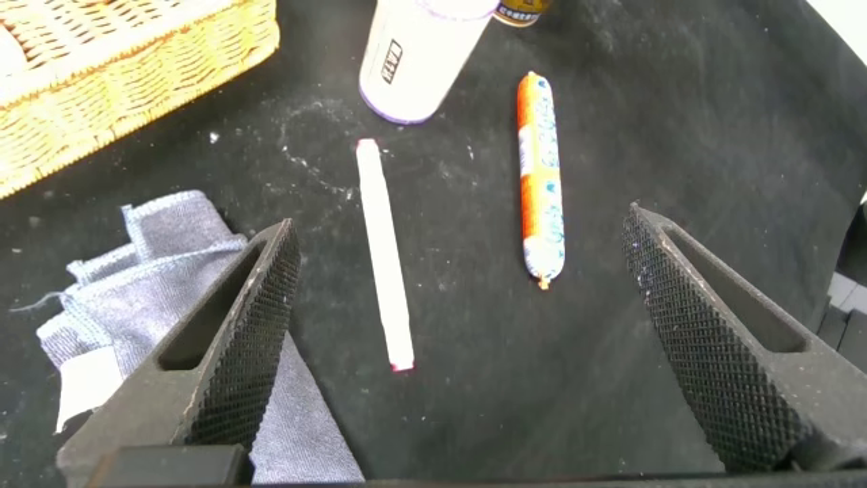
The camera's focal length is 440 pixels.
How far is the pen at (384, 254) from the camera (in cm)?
29.3
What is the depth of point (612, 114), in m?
0.395
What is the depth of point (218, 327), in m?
0.084
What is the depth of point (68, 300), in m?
0.201
